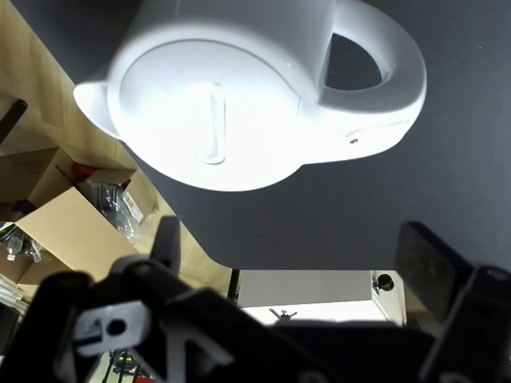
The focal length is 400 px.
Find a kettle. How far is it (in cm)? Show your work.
Position in the image: (209, 93)
Edge pixels: (74, 89), (426, 89)
Apparent span = 426 - 74 = 352 px
Physical span: about 19.5 cm
Depth = focal length * physical span / apparent span = 400 * 19.5 / 352 = 22.2 cm
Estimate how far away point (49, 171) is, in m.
1.769
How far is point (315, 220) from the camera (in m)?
0.584
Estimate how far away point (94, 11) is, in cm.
38.8
